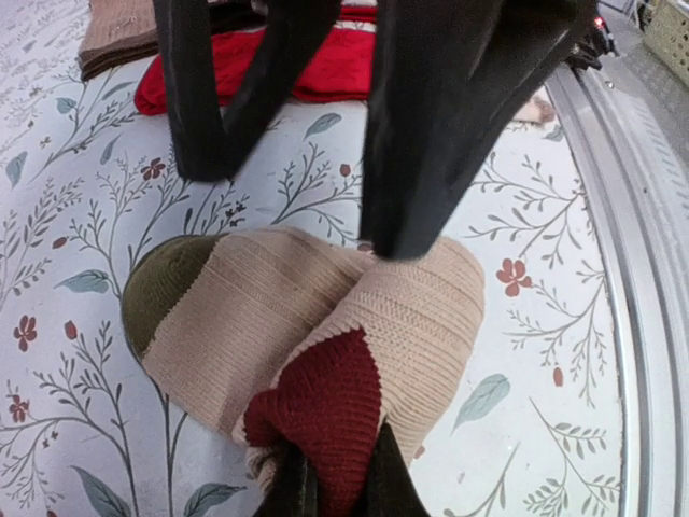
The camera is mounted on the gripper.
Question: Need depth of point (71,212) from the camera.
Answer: approx. 0.157 m

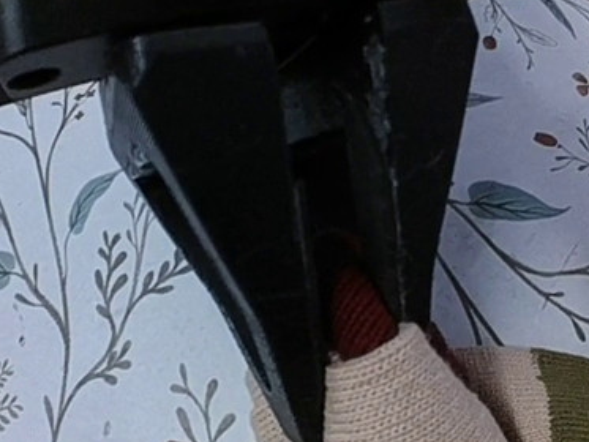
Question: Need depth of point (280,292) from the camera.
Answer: approx. 0.081 m

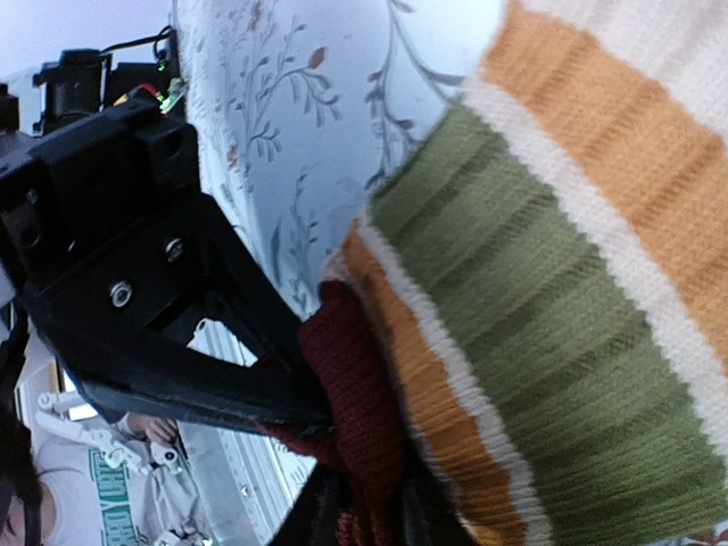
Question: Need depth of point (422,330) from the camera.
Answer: approx. 0.074 m

